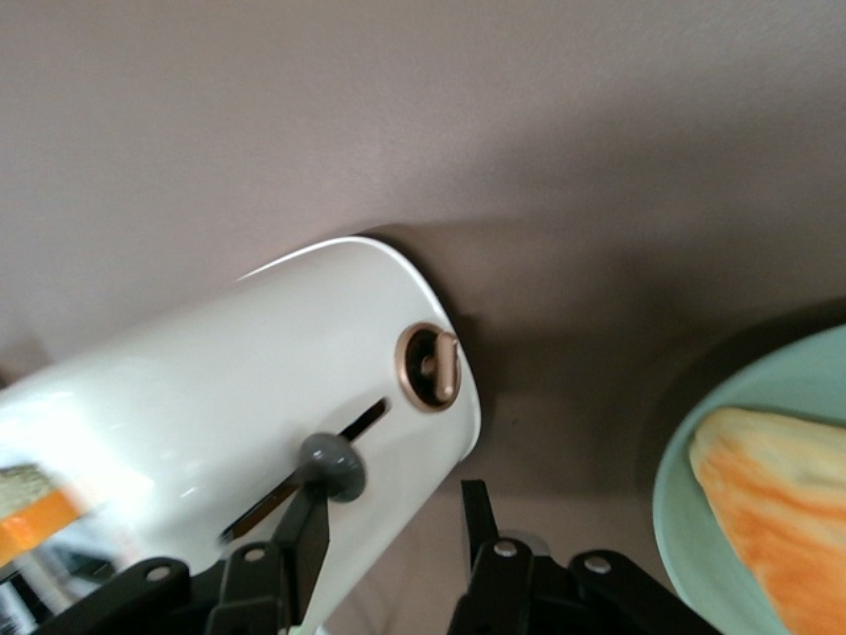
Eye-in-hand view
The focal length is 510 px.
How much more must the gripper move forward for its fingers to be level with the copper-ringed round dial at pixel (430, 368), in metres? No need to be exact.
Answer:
Roughly 0.06 metres
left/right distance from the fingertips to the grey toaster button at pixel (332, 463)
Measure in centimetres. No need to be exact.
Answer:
Left: 2 centimetres
